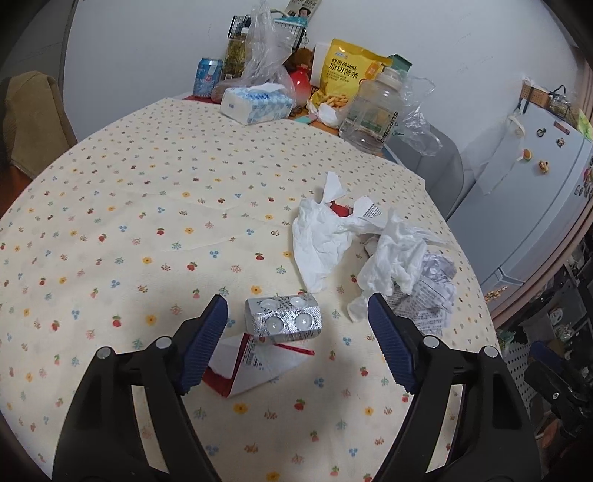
Prompt: How much farther off is the surface at column 419, row 84 than the surface at column 285, row 284?
Response: 28.1 cm

Prompt: what is distance of the surface at column 317, row 198 to the camera
Response: 28.5 cm

Prompt: Which one is deeper in the image, the surface at column 373, row 317 or the surface at column 189, row 263?
Response: the surface at column 189, row 263

Prompt: The surface at column 424, row 348 and the surface at column 211, row 254: which is further from the camera?
Response: the surface at column 211, row 254

